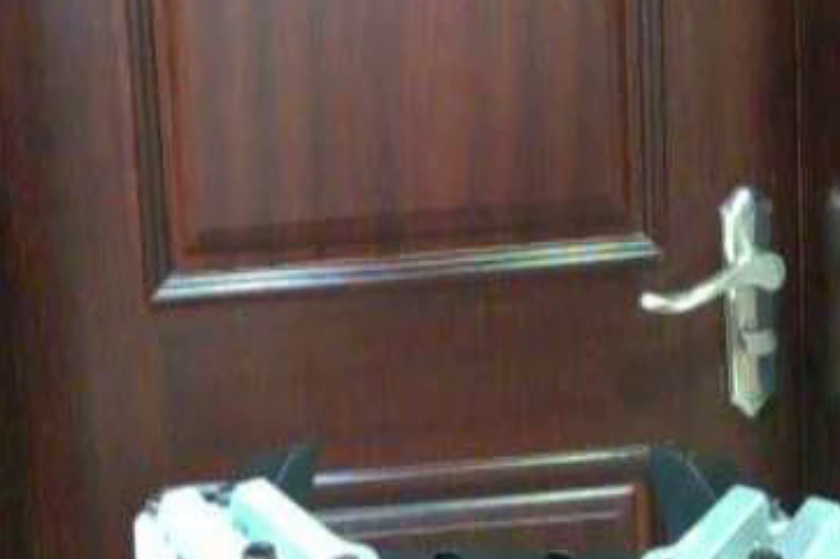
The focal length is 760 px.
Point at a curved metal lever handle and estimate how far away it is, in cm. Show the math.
Position in the image: (759, 273)
Edge pixels: (640, 302), (784, 266)
Size in the image = sqrt((784 - 640)^2 + (302 - 266)^2) = 148 px
Actual size ≈ 11.6 cm
Depth = focal length * actual size / size in the image = 760 * 11.6 / 148 = 59.6 cm
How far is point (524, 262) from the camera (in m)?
0.640
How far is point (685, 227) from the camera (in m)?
0.640
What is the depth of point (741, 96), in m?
0.634
